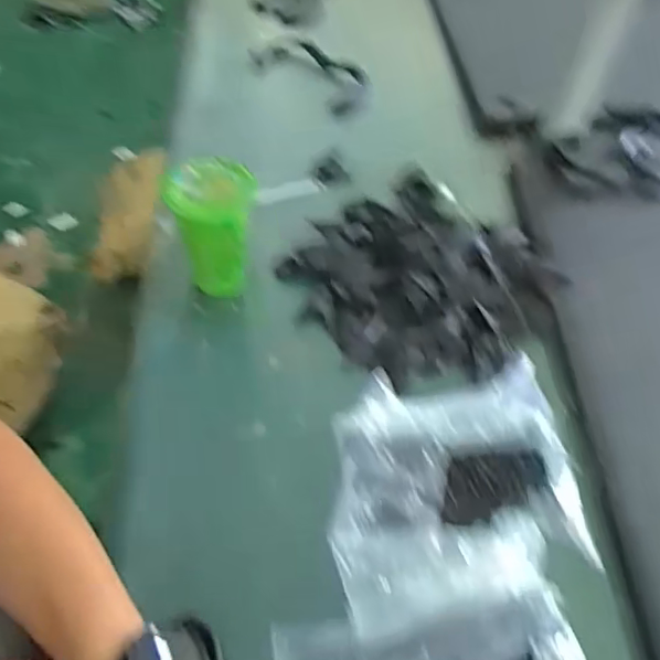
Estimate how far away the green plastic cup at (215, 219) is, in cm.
65.3
